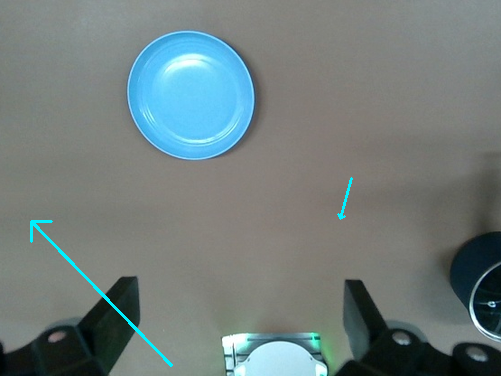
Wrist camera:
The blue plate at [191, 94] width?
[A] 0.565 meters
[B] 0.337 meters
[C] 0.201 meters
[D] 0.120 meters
C
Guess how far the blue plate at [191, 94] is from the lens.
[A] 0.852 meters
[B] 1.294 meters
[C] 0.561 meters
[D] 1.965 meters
C
